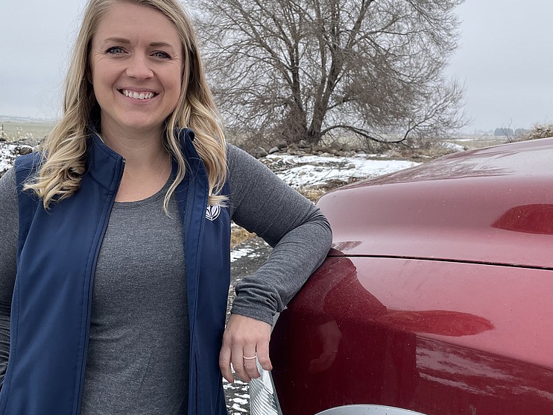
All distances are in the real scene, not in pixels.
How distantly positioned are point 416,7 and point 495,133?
7.81 metres

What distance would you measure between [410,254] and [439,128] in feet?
66.1

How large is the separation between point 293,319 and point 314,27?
63.8 feet

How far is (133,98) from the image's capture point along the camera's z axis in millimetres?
1535

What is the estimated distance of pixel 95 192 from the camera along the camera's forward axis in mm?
1482

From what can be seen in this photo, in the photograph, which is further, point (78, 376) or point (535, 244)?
point (78, 376)

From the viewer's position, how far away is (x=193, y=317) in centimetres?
138

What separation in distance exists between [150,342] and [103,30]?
88 cm

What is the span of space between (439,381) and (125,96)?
108cm

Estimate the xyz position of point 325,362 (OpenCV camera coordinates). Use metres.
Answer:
(0.11, 0.35, 1.26)

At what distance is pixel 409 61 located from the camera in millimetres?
20090

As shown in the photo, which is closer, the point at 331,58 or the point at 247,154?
the point at 247,154

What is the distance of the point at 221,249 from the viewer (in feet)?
4.83

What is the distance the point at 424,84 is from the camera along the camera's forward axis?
20.1 m

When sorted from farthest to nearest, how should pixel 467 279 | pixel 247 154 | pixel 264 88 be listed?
pixel 264 88 → pixel 247 154 → pixel 467 279

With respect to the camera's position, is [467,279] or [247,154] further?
[247,154]

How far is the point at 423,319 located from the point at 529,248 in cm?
27

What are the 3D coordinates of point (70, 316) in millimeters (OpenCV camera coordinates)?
(-494, 259, 1329)

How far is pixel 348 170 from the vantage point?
1202 centimetres

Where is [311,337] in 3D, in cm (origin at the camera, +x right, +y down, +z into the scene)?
(8, 31, 132)

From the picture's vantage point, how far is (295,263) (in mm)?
1471

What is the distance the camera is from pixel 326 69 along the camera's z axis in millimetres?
20241

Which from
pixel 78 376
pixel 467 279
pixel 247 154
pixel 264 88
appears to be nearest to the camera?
pixel 467 279
